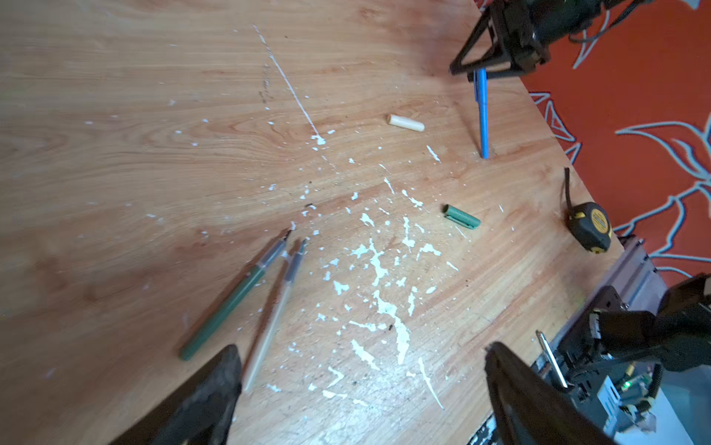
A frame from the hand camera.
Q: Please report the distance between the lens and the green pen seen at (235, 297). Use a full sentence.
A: The green pen seen at (235, 297) lies at roughly 21.0 centimetres from the camera.
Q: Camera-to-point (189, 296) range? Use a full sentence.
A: The z-distance from the camera to point (189, 296) is 20.4 centimetres.
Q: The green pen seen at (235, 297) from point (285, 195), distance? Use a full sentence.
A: The 3D distance between the green pen seen at (235, 297) and point (285, 195) comes to 10.3 centimetres.
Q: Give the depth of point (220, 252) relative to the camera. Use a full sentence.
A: The distance from the camera to point (220, 252) is 22.4 centimetres.
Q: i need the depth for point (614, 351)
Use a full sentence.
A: Point (614, 351) has a depth from the camera of 35.4 centimetres.
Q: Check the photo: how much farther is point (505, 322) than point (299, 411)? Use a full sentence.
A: Taking point (299, 411) as the reference, point (505, 322) is farther away by 11.7 centimetres.
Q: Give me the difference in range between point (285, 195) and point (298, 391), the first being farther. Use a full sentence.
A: Relative to point (298, 391), point (285, 195) is further back by 5.2 centimetres.
